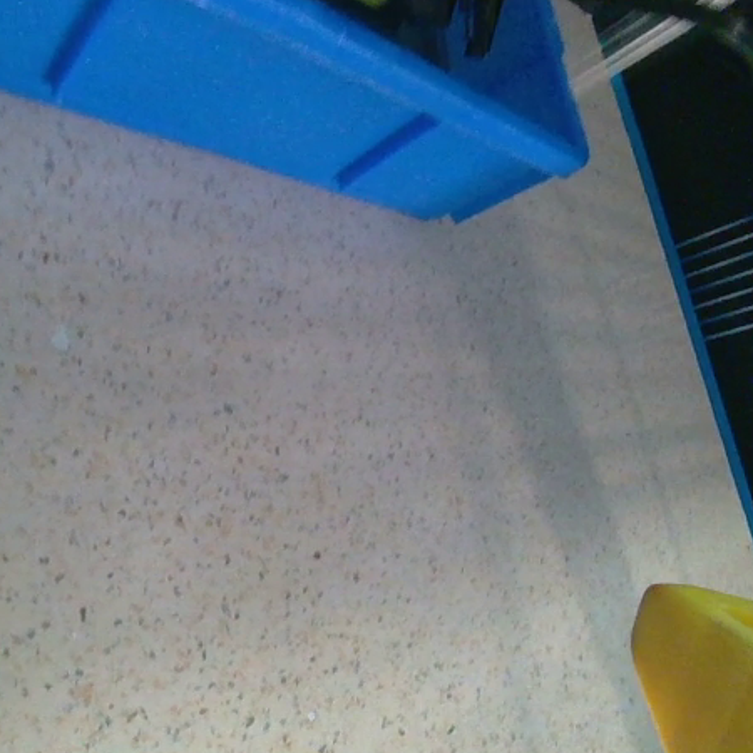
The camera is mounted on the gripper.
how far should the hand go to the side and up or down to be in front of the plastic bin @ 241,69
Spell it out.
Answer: three centimetres to the left and seven centimetres up
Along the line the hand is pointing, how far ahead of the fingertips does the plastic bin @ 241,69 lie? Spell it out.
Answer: twenty centimetres
